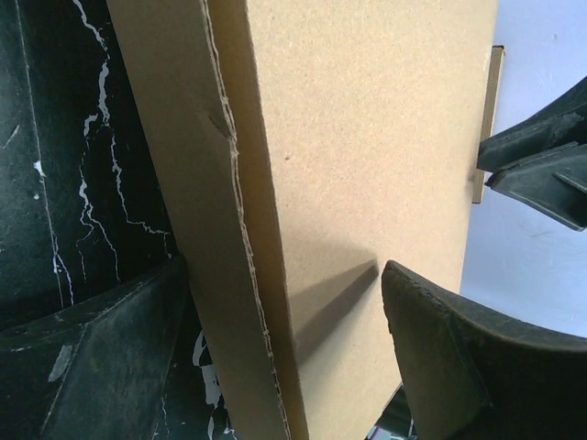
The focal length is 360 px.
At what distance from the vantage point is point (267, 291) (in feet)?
0.370

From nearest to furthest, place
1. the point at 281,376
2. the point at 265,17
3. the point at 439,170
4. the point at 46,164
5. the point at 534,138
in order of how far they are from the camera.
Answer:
the point at 265,17, the point at 46,164, the point at 281,376, the point at 439,170, the point at 534,138

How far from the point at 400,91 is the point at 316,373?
0.362ft

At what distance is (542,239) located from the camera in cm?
58.6

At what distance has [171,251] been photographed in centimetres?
14.7

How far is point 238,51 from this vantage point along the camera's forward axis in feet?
0.265

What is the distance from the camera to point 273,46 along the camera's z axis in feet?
0.272

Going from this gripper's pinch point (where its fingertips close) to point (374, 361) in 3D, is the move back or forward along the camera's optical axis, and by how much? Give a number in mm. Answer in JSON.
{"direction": "forward", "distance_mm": 28}

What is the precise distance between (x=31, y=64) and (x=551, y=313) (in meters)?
0.755

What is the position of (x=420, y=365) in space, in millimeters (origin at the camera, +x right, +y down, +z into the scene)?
(39, 42, 104)

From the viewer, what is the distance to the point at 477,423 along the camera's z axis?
75 mm

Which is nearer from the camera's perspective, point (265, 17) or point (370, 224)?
point (265, 17)

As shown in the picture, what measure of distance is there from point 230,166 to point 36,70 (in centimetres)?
5.8

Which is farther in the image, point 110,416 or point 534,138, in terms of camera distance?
point 534,138

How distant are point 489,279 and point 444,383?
646 millimetres

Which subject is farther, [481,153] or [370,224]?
[481,153]

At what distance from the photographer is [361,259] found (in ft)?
0.460

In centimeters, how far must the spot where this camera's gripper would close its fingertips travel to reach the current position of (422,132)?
8.5

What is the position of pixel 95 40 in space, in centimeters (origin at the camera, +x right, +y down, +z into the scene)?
(-5.8, -5.5, 10.7)

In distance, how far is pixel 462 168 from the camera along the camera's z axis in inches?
8.42

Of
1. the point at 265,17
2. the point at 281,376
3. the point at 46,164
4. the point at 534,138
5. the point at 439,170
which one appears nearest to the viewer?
the point at 265,17

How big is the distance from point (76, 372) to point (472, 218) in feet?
2.200

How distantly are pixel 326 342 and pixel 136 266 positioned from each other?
0.076 m

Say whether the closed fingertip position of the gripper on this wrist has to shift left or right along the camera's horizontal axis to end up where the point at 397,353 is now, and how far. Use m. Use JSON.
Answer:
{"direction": "right", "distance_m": 0.041}

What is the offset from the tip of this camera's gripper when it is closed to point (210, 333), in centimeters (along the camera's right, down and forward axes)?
(-3.0, 2.8, 0.1)

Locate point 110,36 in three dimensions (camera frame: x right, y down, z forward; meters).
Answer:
(-0.055, -0.058, 0.111)

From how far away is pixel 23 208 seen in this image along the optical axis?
9.8 centimetres
